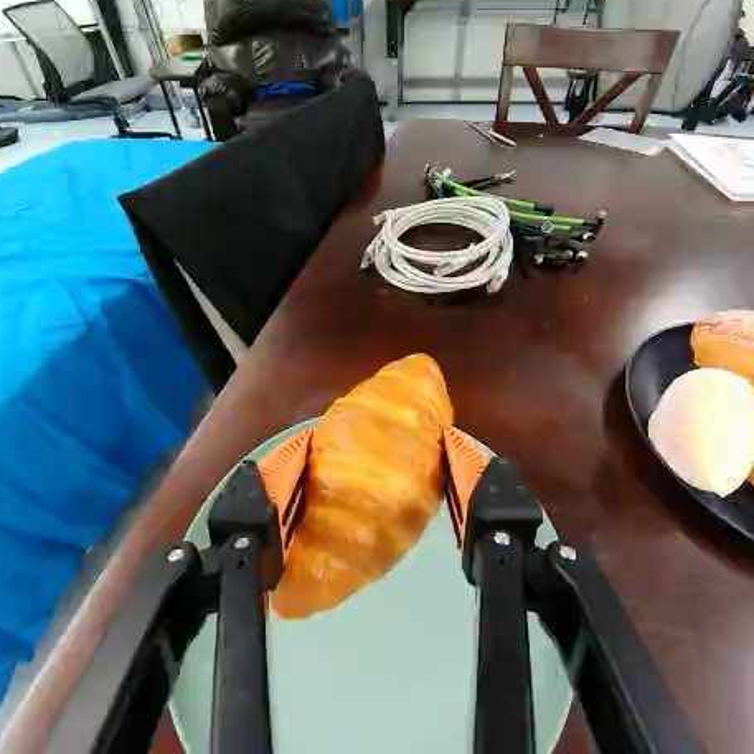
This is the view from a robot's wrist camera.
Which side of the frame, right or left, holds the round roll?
right

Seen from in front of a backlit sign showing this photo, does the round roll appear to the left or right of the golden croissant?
right

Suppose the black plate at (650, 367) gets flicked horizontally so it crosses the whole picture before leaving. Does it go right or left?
left

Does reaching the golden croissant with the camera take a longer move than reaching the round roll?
no

